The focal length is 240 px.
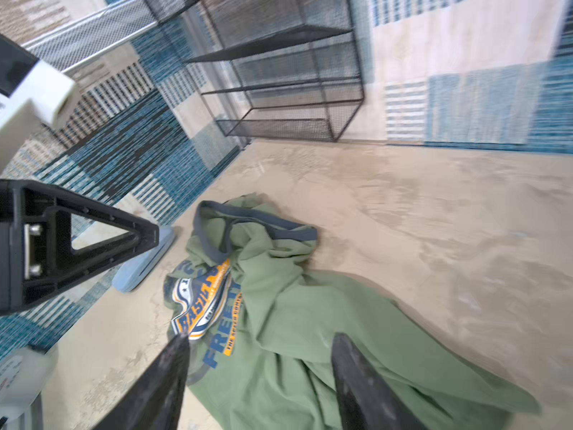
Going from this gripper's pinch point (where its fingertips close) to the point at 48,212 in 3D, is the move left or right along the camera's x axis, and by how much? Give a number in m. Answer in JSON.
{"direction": "left", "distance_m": 0.120}

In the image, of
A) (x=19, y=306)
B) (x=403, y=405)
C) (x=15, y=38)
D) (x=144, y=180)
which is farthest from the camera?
(x=144, y=180)

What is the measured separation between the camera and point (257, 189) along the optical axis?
0.557 m

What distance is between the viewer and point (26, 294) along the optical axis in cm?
11.4

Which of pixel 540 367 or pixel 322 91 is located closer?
pixel 540 367

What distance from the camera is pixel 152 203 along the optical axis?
2.027 ft

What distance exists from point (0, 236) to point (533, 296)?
426 millimetres

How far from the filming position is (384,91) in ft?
1.530

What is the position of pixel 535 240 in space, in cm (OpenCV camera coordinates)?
(27.7, 2.7, 30.5)

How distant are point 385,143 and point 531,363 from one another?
0.391 m

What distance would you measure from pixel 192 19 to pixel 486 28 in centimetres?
58.5

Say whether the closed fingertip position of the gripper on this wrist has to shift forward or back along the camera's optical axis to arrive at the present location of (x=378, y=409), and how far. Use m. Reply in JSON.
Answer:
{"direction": "back", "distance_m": 0.029}

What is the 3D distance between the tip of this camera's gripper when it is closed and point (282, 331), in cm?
19.7

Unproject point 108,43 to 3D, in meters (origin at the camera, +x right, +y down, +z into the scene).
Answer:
(-0.359, -0.323, 0.446)

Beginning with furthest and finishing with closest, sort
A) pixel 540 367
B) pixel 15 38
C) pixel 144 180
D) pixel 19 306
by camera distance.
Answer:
pixel 144 180 > pixel 15 38 > pixel 540 367 > pixel 19 306

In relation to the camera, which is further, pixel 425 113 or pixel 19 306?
pixel 425 113

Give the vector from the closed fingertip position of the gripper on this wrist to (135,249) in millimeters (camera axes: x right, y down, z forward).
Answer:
(-96, -26, 66)

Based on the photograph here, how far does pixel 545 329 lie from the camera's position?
25.4 cm

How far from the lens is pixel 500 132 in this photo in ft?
1.359

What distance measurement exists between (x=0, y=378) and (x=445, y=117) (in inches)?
34.96

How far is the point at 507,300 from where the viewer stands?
276 millimetres

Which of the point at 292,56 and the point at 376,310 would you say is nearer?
the point at 376,310

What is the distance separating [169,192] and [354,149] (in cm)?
49.1

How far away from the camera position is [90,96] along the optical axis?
469 millimetres

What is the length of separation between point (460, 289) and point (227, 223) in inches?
12.43

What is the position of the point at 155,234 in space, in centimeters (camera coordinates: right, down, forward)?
(-9.6, 1.3, 16.8)

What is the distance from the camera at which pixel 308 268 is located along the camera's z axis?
1.234 feet
